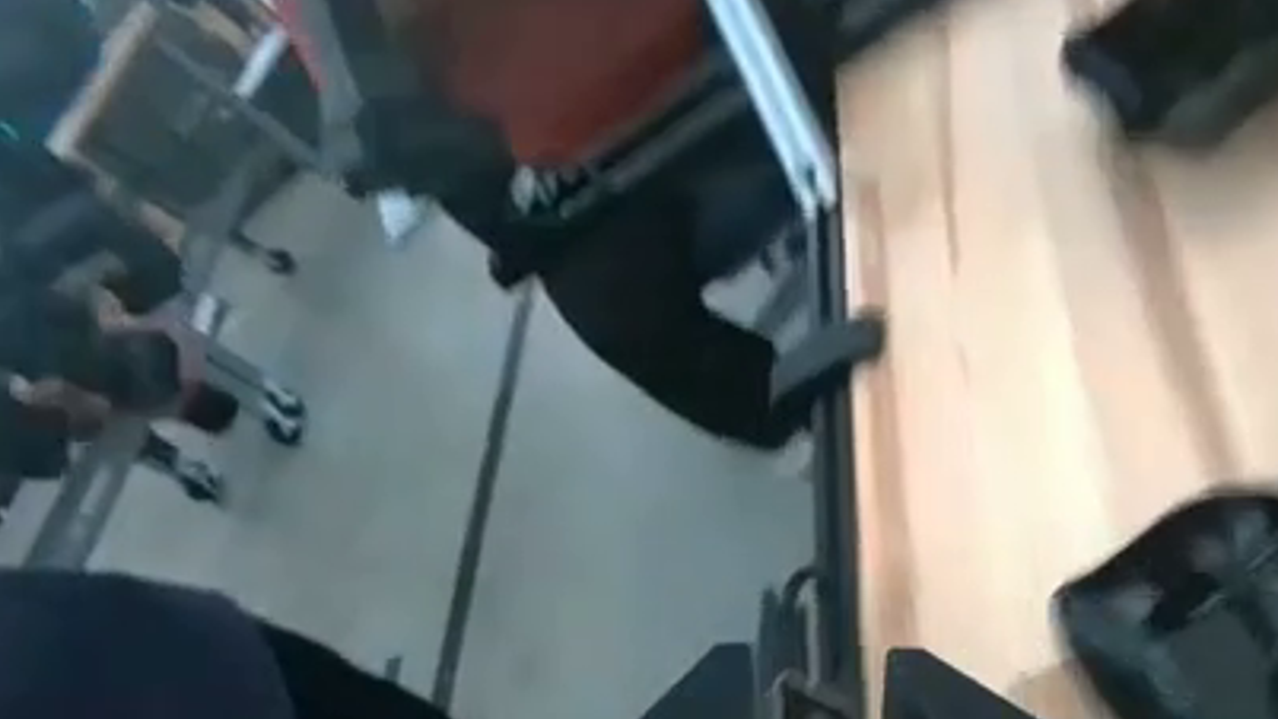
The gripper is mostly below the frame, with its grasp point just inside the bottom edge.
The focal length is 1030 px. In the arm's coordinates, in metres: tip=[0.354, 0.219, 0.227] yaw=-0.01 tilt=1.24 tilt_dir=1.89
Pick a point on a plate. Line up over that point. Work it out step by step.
Plate: pixel (1263, 641)
Going straight down, the gripper lands: below the picture
Gap right in the picture ≈ 0.009 m
Gap up in the picture ≈ 0.105 m
Picture right, in the arm's axes = (cos(yaw), sin(yaw)) = (cos(-0.01), sin(-0.01)) = (1.000, -0.010)
Picture up, in the arm's axes = (-sin(yaw), cos(yaw)) = (0.010, 1.000)
Move = gap right × picture right + gap up × picture up = 0.009 × (1.000, -0.010) + 0.105 × (0.010, 1.000) = (0.010, 0.105) m
Target = tip + move = (0.354, 0.219) + (0.010, 0.105) = (0.364, 0.324) m
Distance to move = √(0.010² + 0.105²) = 0.105 m
Lined up already (within 0.02 m)? 0.105 ≥ 0.02, so no
